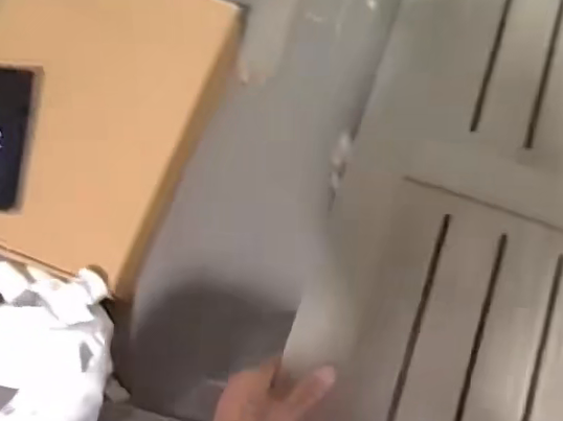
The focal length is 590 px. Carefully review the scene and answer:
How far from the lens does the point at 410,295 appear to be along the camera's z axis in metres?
0.57

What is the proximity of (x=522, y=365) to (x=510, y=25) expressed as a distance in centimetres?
36.8

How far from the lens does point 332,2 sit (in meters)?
0.78

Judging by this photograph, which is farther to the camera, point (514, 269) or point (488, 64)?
point (488, 64)

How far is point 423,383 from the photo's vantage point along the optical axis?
21.47 inches

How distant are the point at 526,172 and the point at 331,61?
272 mm

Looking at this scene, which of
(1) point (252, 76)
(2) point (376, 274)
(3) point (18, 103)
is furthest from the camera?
(1) point (252, 76)

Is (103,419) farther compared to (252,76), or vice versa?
(252,76)

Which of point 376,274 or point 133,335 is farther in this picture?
point 133,335

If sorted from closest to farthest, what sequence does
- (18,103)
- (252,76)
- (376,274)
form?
(376,274) < (18,103) < (252,76)

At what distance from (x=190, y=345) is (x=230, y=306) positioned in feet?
0.21

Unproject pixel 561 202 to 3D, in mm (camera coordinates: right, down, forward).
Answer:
(275, -7, 606)

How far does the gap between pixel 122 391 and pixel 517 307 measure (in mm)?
413

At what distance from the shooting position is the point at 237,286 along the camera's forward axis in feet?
2.21

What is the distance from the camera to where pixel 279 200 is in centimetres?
70.5

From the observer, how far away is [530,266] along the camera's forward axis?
59.0 cm

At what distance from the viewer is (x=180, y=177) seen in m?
0.68

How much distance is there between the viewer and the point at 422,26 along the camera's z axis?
2.223 ft

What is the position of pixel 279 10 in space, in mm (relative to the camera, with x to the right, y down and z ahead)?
(-5, -256, 776)

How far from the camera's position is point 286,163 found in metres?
0.72

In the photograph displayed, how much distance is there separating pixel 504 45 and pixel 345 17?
0.20 meters

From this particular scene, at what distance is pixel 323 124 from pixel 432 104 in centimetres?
13.6

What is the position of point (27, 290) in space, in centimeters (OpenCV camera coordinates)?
(-26.3, 8.4, 58.7)
